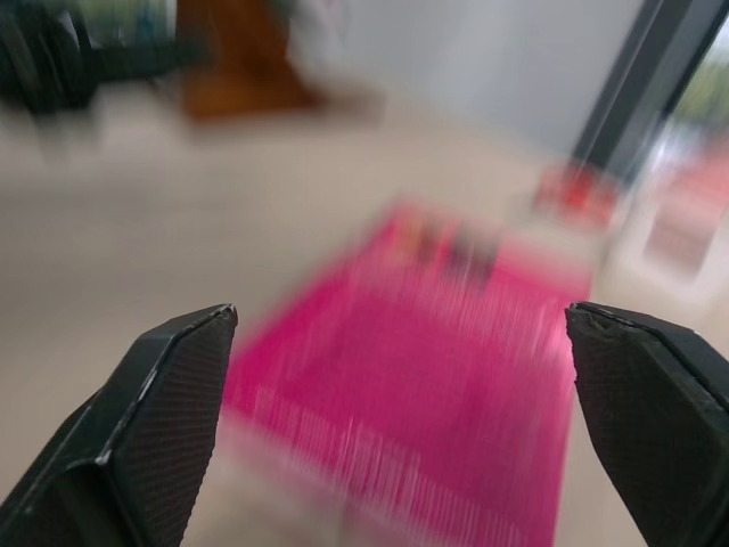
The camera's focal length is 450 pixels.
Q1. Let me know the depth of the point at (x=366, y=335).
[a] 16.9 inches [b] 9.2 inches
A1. b

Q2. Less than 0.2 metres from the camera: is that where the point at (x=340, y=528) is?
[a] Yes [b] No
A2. a

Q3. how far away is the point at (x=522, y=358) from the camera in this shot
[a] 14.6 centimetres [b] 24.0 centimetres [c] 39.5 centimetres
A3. b

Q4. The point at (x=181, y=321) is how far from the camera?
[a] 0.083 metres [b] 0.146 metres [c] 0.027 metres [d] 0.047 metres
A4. a

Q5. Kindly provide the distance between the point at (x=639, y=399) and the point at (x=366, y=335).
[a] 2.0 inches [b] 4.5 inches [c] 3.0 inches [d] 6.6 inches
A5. d

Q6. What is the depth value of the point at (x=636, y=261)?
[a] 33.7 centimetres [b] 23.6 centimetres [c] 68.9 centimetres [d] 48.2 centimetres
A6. a

